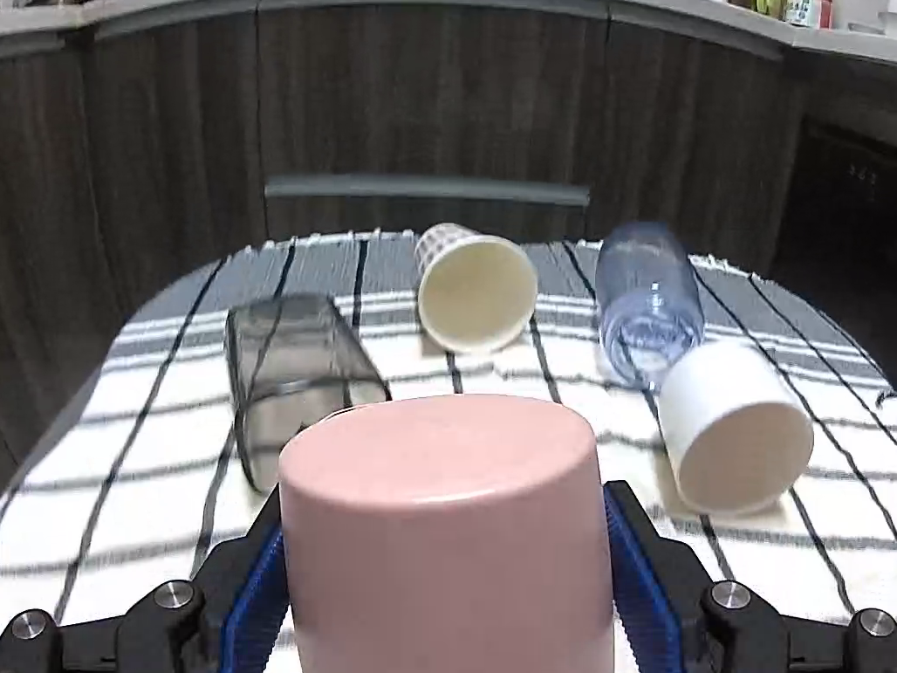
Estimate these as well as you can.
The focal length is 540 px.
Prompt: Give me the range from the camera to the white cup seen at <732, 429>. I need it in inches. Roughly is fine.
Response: Roughly 8 in from the viewpoint.

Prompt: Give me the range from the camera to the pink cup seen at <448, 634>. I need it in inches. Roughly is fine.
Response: Roughly 3 in from the viewpoint.

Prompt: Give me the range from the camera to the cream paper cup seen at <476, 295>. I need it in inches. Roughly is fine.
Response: Roughly 13 in from the viewpoint.

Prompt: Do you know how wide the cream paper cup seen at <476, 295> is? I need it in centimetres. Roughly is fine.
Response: Somewhere near 7 cm.

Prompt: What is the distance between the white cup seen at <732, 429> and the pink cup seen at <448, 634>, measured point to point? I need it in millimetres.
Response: Just about 172 mm.

